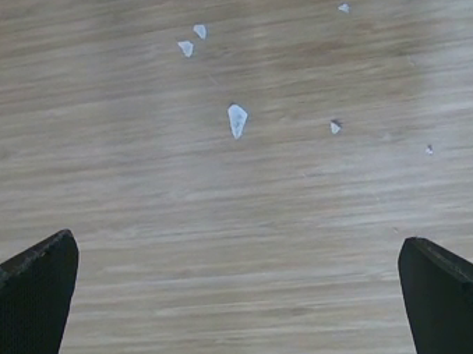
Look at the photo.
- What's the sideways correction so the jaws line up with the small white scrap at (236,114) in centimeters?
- left by 0.5 cm
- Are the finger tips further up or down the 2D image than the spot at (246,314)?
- up
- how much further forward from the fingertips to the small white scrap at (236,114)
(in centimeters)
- around 11.0 cm
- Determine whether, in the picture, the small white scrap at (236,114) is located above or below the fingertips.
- above
